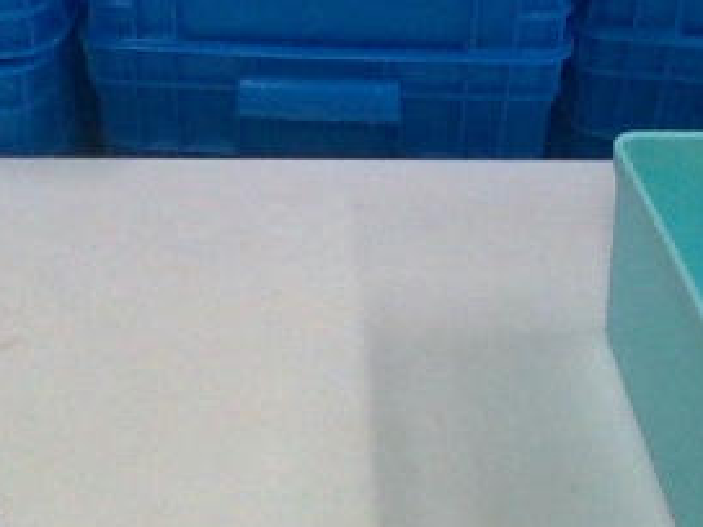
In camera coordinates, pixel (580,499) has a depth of 16in.
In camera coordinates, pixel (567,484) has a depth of 17in.
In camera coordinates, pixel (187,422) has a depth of 18in.
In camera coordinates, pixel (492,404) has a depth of 18in.
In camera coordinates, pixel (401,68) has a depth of 26in.
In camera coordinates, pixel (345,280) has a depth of 21in.
